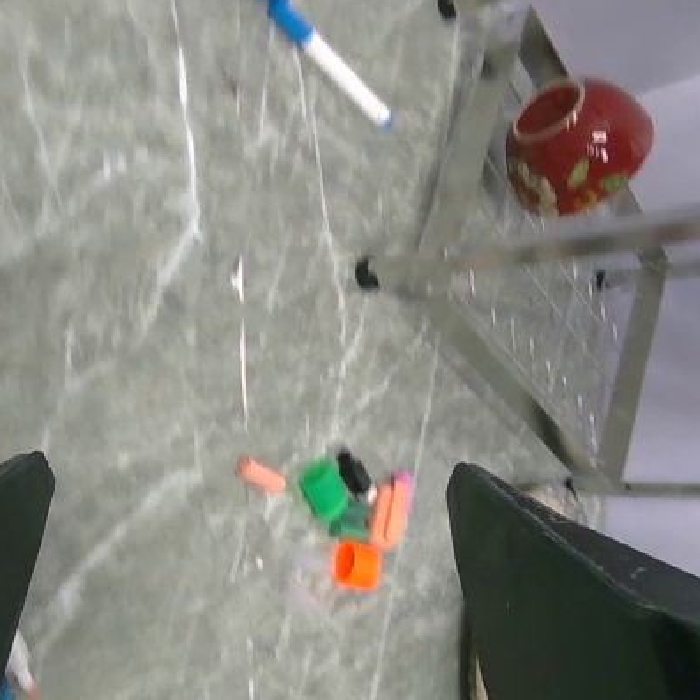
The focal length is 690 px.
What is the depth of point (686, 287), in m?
0.802
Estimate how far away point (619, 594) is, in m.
0.080
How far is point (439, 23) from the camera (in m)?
0.557
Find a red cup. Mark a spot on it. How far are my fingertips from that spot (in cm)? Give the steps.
Where the fingertips would meet: at (247, 475), depth: about 14.9 cm
Red cup: at (578, 133), depth: about 52.0 cm
Ahead = object depth - fingertip depth = 52.0 - 14.9 = 37.1 cm
Right of the fingertips: about 23.6 cm
Down from the fingertips: about -21.5 cm
Straight-line distance = sqrt(ahead^2 + right^2 + down^2) = sqrt(37.1^2 + 23.6^2 + (-21.5)^2) = 48.9 cm
